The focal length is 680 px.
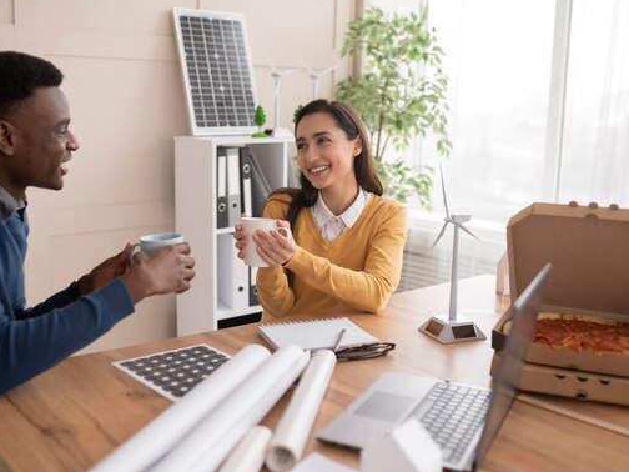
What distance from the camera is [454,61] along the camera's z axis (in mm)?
3756

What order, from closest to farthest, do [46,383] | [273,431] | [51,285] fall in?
1. [273,431]
2. [46,383]
3. [51,285]

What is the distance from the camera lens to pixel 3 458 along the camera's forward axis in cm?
99

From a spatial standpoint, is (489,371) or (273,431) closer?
(273,431)

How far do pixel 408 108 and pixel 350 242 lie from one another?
170 centimetres

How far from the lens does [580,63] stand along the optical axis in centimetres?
322

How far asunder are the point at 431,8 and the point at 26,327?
334 centimetres

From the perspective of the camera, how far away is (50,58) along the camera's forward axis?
2.78m

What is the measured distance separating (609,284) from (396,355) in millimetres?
466

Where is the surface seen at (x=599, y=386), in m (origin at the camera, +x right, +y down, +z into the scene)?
(0.51, 0.27, 1.25)

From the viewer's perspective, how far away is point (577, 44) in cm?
324

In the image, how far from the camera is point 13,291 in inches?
57.0

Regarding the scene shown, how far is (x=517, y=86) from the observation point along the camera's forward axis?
3.54 m

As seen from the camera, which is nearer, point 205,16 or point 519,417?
point 519,417

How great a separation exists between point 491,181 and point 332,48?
3.73 feet

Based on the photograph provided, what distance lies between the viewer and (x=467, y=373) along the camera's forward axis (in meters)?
1.40

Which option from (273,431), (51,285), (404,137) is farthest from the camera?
(404,137)

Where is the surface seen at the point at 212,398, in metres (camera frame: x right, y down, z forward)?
(-0.15, 0.25, 1.03)

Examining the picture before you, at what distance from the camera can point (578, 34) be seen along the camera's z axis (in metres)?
3.23

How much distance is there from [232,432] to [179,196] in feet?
7.51

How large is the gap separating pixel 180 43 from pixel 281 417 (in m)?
2.40

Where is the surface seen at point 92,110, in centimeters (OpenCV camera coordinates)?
(-97, -55, 294)
